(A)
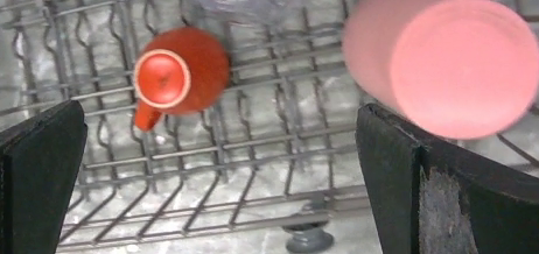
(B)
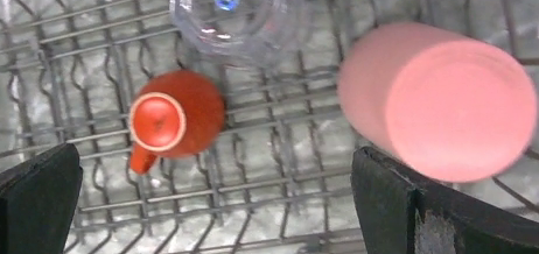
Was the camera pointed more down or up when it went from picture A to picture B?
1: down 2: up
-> 2
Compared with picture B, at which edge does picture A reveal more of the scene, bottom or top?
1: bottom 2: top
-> 1
